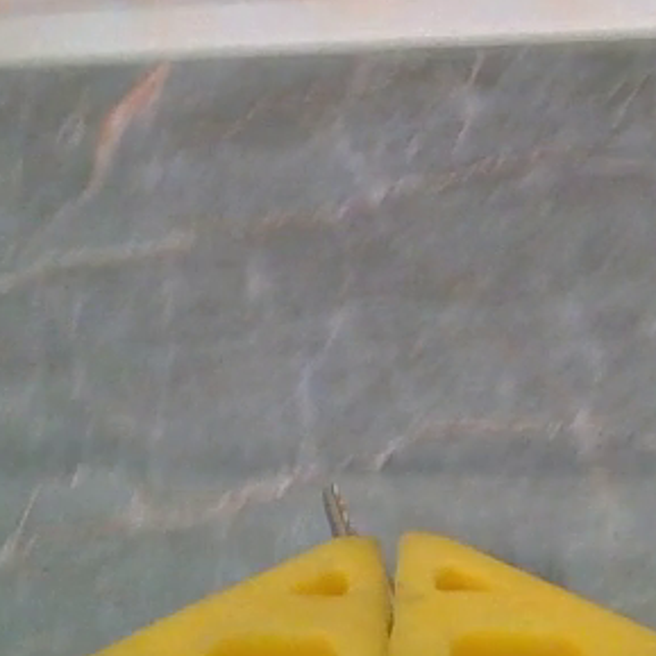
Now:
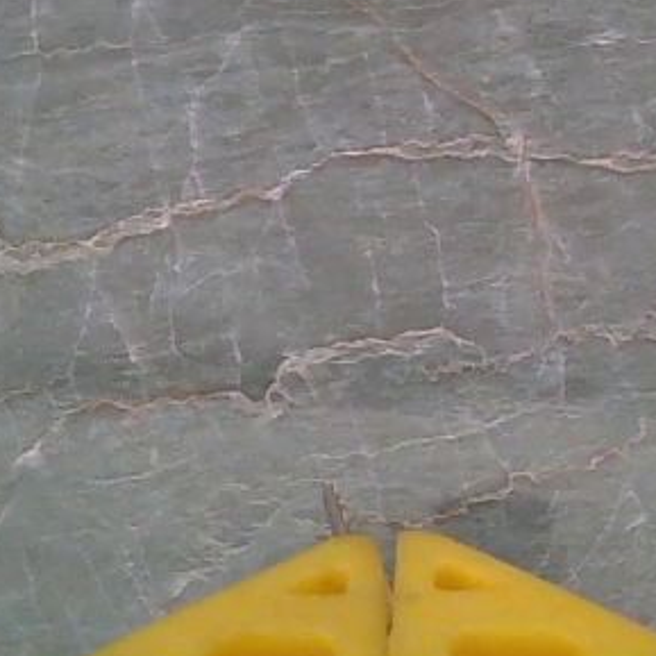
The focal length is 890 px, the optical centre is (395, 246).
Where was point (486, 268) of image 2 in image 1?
[558, 539]
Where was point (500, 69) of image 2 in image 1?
[567, 351]
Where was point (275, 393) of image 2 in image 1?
hidden
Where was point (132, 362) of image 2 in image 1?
hidden
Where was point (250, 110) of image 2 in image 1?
[353, 385]
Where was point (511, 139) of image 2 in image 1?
[578, 418]
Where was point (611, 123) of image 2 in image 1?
out of view
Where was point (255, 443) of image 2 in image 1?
out of view
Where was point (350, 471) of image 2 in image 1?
out of view
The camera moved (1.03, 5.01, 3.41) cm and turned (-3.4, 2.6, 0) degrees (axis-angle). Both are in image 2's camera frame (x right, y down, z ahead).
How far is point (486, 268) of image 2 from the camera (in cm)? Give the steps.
In image 1: (558, 539)
Lens distortion: small
Without the rotation = (558, 539) rotated by (3.4, -2.6, 0) degrees = (514, 480)
Disparity in y = 480 - 268 = 212 px
Pixels from centre = 480 - 246 = 234 px
Depth = (focal length × move down - pixels from centre × move ahead) / disparity = (890 × 5.01 - 234 × 3.41) / 212 = (4458.9 - 797.94) / 212 = 3660.96 / 212 = 17.3 cm
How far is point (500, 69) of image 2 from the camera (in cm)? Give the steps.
In image 1: (567, 351)
Lens distortion: small
Without the rotation = (567, 351) rotated by (3.4, -2.6, 0) degrees = (525, 297)
Disparity in y = 297 - 69 = 228 px
Pixels from centre = 297 - 246 = 51 px
Depth = (focal length × move down - pixels from centre × move ahead) / disparity = (890 × 5.01 - 51 × 3.41) / 228 = (4458.9 - 173.91) / 228 = 4284.99 / 228 = 18.8 cm
